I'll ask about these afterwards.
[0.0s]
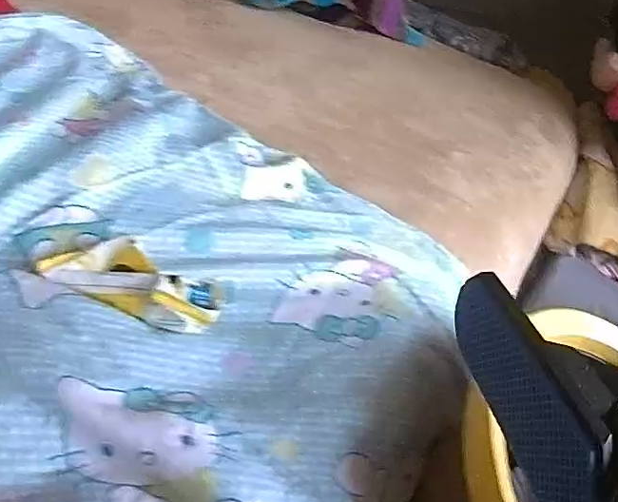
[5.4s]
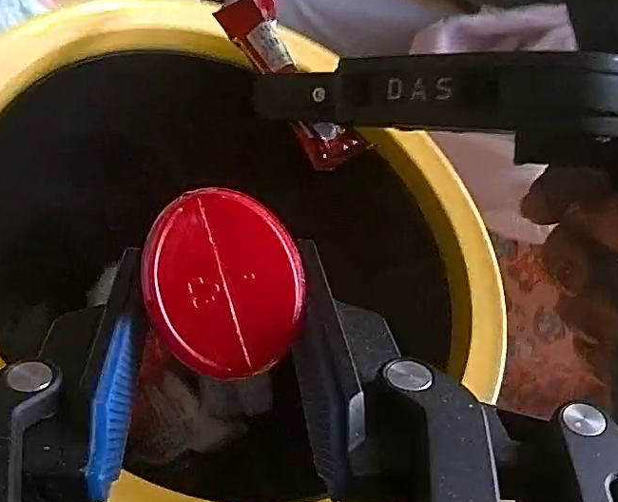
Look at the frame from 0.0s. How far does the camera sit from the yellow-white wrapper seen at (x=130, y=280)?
34.0 cm
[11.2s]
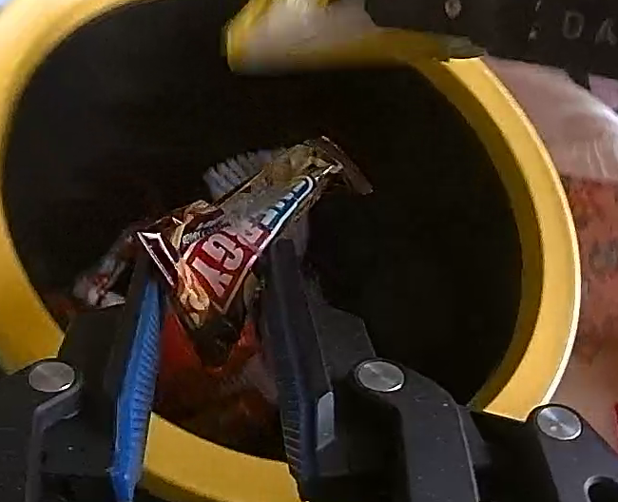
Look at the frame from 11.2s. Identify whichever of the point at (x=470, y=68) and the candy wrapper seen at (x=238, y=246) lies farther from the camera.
The point at (x=470, y=68)
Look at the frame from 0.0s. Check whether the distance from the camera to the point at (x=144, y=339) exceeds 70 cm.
No
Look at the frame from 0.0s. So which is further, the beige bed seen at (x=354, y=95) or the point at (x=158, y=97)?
The beige bed seen at (x=354, y=95)
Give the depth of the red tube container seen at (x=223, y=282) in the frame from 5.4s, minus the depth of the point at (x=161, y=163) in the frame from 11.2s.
-25.6 cm
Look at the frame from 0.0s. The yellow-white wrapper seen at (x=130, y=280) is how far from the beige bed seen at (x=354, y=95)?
57.9 cm
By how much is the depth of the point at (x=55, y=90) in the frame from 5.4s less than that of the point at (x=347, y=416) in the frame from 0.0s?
8.3 cm
